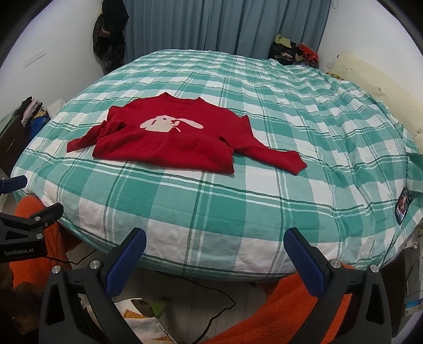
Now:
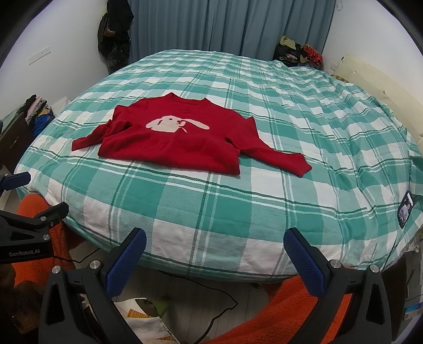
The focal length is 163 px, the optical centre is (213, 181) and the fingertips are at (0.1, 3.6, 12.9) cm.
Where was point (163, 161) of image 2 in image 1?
[157, 161]
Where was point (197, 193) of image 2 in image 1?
[191, 192]
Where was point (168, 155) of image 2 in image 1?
[162, 155]
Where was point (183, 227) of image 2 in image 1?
[177, 227]
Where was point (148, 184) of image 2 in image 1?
[142, 184]
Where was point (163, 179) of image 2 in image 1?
[157, 179]
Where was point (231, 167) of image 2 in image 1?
[225, 165]
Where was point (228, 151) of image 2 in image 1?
[222, 149]
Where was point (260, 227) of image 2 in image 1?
[255, 225]
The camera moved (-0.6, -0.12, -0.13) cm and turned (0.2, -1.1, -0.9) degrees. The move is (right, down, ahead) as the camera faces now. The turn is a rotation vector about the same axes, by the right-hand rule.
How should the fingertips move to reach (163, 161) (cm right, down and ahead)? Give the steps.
Match in image 1: (157, 161)
Lens distortion: small
Corrected for the turn = (157, 161) rotated by (-0.2, 1.1, 0.9) degrees = (161, 161)
Shift in x = 161 - 163 = -2 px, too small to triangulate
Estimated depth ≈ 33.5 cm
Right of the camera ≈ -10.8 cm
Down from the camera ≈ -4.3 cm
From the fingertips = (right, down, depth) - fingertips = (-10.8, -4.3, 33.5) - (0.1, 3.6, 12.9) = (-10.9, -7.9, 20.6) cm
Between the fingers? no
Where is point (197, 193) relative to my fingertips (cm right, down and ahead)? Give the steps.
Match in image 1: (191, 192)
Lens distortion: small
Corrected for the turn = (191, 192) rotated by (-0.2, 1.1, 0.9) degrees = (194, 192)
Shift in x = 194 - 197 = -3 px, too small to triangulate
Estimated depth ≈ 31.5 cm
Right of the camera ≈ -3.2 cm
Down from the camera ≈ 2.2 cm
From the fingertips = (right, down, depth) - fingertips = (-3.2, 2.2, 31.5) - (0.1, 3.6, 12.9) = (-3.3, -1.4, 18.6) cm
Between the fingers? no
